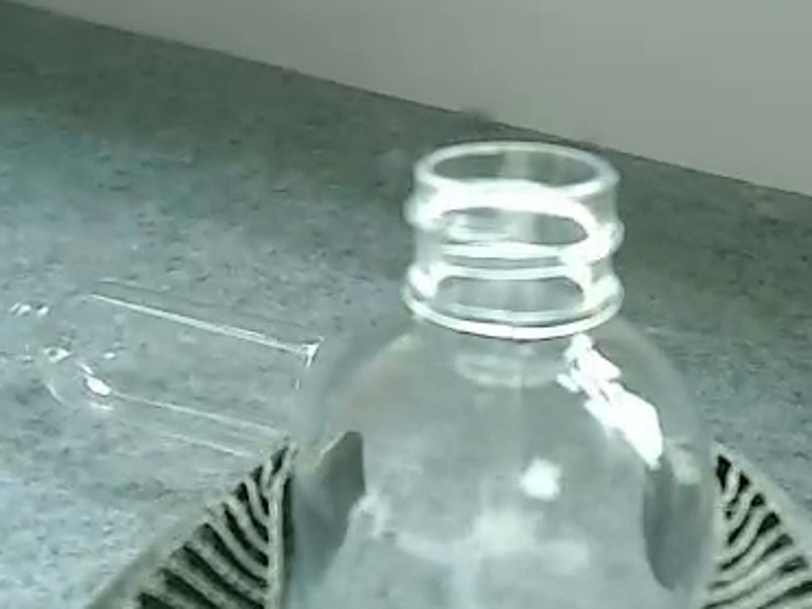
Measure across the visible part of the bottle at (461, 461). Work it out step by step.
True span ≈ 4.4 cm
Opposite edges: (297, 461), (710, 461)
Span in pixels = 710 − 297 = 413 px
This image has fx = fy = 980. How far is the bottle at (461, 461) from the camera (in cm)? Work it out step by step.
Distance = focal length × true span ÷ span in pixels = 980 × 4.4 ÷ 413 = 10.4 cm
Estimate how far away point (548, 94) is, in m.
0.503
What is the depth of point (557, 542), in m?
0.098
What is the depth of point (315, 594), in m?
0.101
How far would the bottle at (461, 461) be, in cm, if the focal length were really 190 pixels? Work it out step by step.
Distance = focal length × true span ÷ span in pixels = 190 × 4.4 ÷ 413 = 2.0 cm
